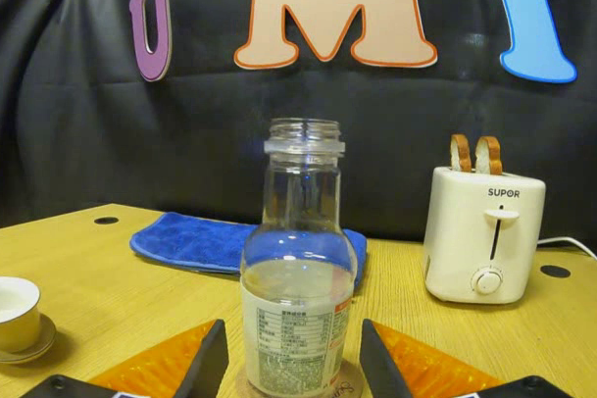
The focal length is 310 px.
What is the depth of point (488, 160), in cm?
37.1
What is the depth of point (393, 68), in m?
0.509
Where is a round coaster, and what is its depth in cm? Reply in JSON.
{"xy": [346, 391], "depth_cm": 18.5}
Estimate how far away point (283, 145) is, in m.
0.148
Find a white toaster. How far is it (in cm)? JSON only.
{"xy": [485, 207], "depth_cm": 29.3}
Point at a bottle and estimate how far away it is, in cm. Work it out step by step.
Location: (298, 259)
Edge pixels: (242, 256), (356, 274)
Span in pixels = sqrt((356 - 242)^2 + (274 - 256)^2) = 115 px
Actual span: about 5.7 cm
Depth = focal length * actual span / span in pixels = 310 * 5.7 / 115 = 15.4 cm
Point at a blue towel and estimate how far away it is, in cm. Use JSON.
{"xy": [185, 241], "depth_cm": 46.3}
